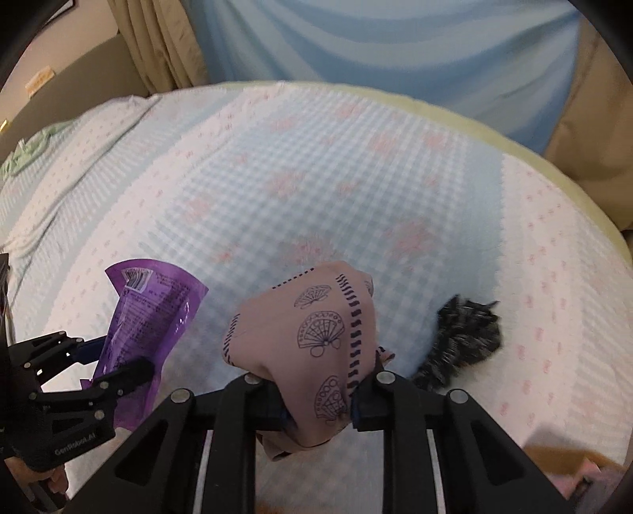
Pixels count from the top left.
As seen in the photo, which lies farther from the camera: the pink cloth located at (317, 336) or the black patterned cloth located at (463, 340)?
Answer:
The black patterned cloth is the farther one.
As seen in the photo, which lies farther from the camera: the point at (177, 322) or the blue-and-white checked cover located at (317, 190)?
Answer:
The blue-and-white checked cover located at (317, 190) is the farther one.
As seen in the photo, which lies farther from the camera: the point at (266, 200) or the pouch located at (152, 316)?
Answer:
The point at (266, 200) is the farther one.
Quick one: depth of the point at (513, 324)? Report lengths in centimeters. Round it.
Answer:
That's 18 centimeters.
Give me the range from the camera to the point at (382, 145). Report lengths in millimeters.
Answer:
Around 307 millimeters.
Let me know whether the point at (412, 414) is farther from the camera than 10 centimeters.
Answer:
No
